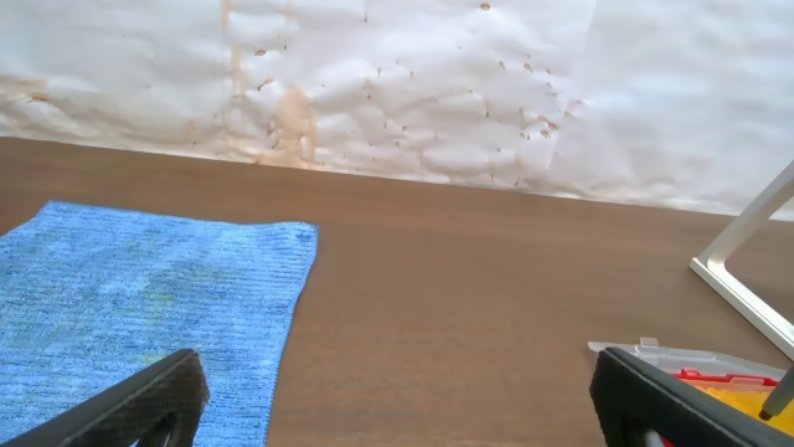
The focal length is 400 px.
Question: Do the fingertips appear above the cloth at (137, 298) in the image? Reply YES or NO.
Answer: NO.

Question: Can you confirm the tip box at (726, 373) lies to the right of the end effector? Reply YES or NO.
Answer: YES.

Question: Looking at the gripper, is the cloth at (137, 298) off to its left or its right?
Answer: My answer: left.

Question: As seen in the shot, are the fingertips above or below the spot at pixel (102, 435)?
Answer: In the shot, the fingertips are above the spot at pixel (102, 435).

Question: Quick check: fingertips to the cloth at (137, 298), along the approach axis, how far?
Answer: The cloth at (137, 298): 187 millimeters.

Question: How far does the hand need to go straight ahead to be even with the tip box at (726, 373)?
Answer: That'd be 198 millimeters.

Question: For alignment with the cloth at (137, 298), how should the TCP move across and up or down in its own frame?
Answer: Move 223 millimeters left and 130 millimeters down.

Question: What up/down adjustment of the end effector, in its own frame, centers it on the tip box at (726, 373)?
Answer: Move the gripper 193 millimeters down.

